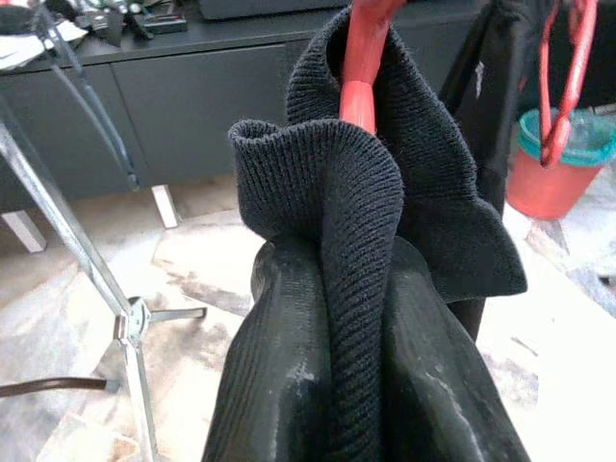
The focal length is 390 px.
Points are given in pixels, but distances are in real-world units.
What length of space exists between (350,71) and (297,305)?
0.166 feet

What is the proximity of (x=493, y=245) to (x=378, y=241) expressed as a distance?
5.8 centimetres

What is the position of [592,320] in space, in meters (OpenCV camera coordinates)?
(0.679, 0.211, 0.940)

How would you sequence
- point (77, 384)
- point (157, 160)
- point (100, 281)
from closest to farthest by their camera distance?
point (100, 281)
point (77, 384)
point (157, 160)

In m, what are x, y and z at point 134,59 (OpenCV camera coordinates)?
(-0.372, -0.367, 0.818)

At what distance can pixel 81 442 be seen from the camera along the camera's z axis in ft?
2.535

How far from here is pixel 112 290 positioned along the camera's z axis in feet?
2.027

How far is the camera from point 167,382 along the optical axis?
0.854m

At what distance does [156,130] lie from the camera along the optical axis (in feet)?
3.017

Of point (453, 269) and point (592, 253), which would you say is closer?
point (453, 269)

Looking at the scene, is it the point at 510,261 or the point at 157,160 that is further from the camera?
the point at 157,160

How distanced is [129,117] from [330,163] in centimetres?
94.5

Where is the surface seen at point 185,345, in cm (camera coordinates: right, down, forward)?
(-29.5, 26.3, 92.0)

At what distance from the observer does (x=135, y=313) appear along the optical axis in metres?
0.653

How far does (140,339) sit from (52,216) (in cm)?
24.7

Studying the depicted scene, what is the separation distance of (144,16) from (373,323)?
1.123m

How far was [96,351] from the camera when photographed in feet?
2.996

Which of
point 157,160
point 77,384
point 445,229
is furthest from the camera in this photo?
point 157,160

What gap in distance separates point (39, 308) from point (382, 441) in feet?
3.922

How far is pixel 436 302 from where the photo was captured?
0.067 meters

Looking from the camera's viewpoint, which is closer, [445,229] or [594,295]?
[445,229]

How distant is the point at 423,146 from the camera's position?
3.85 inches

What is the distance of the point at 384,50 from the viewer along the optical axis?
8.6 centimetres
